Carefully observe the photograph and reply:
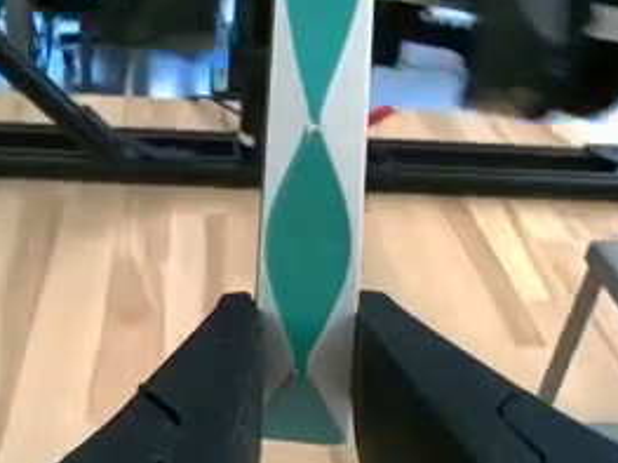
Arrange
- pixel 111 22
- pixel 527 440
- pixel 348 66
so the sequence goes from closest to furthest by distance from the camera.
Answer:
pixel 527 440 < pixel 348 66 < pixel 111 22

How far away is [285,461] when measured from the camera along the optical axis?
1.413 ft

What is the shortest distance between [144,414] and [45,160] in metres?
0.621

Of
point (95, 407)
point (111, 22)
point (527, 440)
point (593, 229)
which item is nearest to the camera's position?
point (527, 440)

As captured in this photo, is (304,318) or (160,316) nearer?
(304,318)

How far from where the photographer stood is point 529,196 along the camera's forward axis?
72.5 cm

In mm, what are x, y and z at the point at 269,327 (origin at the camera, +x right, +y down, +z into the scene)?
(-5, 12, 97)

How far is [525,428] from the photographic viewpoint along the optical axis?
0.069m

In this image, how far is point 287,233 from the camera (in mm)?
96

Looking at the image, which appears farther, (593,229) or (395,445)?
(593,229)

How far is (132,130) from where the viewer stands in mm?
699

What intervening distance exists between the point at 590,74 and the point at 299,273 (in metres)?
0.167

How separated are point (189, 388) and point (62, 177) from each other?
617mm

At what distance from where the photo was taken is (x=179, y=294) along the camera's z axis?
54.2cm

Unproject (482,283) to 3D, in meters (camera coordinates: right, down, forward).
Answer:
(0.131, 0.039, 0.599)

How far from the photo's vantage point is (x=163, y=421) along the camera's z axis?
0.225ft

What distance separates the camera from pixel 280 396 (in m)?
0.097

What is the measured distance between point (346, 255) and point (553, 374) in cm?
38.3

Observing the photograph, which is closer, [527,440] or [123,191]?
[527,440]

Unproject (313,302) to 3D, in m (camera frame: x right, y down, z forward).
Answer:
(0.000, 0.009, 0.097)

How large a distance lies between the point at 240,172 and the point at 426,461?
23.94 inches

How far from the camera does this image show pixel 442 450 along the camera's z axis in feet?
0.232

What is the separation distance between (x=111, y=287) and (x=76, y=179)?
157mm
